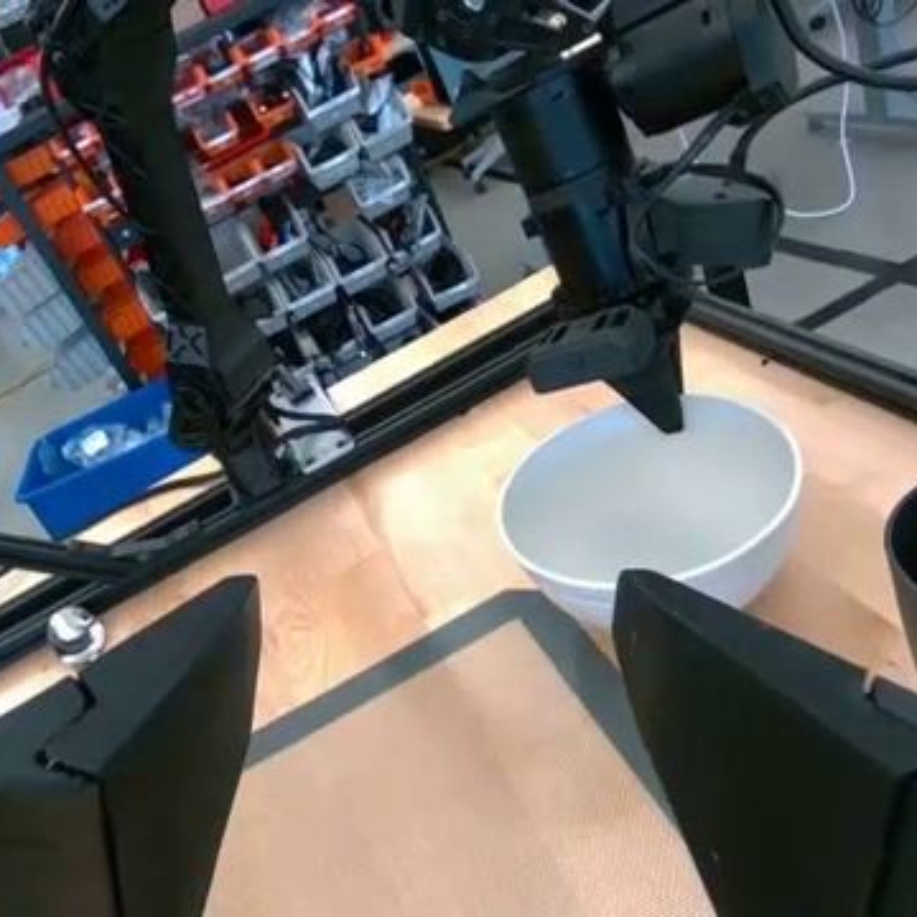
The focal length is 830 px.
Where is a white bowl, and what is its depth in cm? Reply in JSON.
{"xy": [625, 497], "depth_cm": 47.8}
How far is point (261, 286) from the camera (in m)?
2.262
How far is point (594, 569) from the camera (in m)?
0.460
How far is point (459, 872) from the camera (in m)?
0.374
